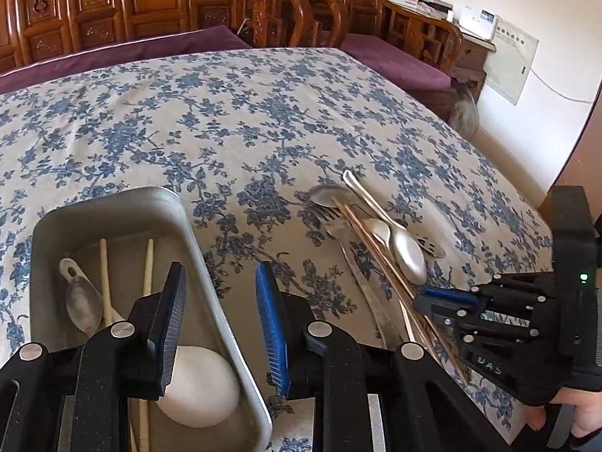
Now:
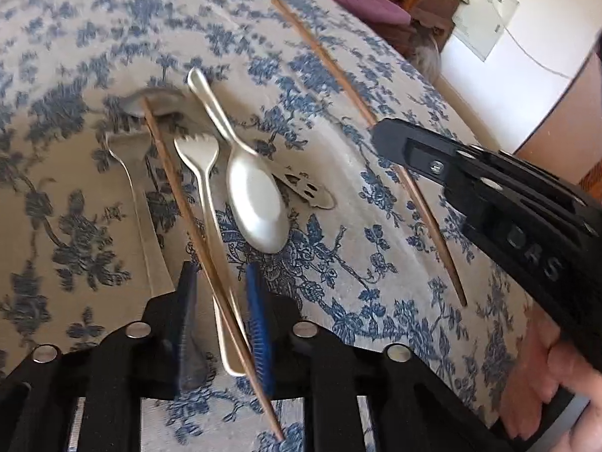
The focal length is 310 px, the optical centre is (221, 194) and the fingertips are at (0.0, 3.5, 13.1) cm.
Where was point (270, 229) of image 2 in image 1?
[421, 271]
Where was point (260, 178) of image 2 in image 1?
[412, 243]
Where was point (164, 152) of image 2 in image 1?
[360, 232]
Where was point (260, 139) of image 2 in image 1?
[398, 218]
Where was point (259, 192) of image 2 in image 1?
[413, 251]
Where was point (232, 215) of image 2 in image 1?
[399, 266]
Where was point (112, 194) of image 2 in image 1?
[329, 259]
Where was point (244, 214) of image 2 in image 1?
[408, 264]
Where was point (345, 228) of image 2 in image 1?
[452, 267]
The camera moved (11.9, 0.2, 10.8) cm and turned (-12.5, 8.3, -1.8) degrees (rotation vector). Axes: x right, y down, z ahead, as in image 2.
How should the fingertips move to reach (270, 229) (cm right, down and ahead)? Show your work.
Match in image 1: (421, 271)
Lens distortion: too large to triangulate
Depth by eye ≈ 16.1 cm
Right of the camera = (x − centre x) × depth / focal length = (270 − 221) × 16.1 / 310 = 2.5 cm
Down from the camera = (y − centre y) × depth / focal length = (229 − 194) × 16.1 / 310 = 1.8 cm
Offset = (right, down, depth) − fingertips = (2.5, 1.8, 16.1) − (0.0, 3.5, 13.1) = (2.5, -1.7, 3.0) cm
Between the fingers? no
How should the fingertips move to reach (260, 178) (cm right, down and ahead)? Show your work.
Match in image 1: (412, 243)
Lens distortion: too large to triangulate
Depth by eye ≈ 16.9 cm
Right of the camera = (x − centre x) × depth / focal length = (260 − 221) × 16.9 / 310 = 2.1 cm
Down from the camera = (y − centre y) × depth / focal length = (178 − 194) × 16.9 / 310 = -0.9 cm
Offset = (right, down, depth) − fingertips = (2.1, -0.9, 16.9) − (0.0, 3.5, 13.1) = (2.1, -4.4, 3.8) cm
Between the fingers? no
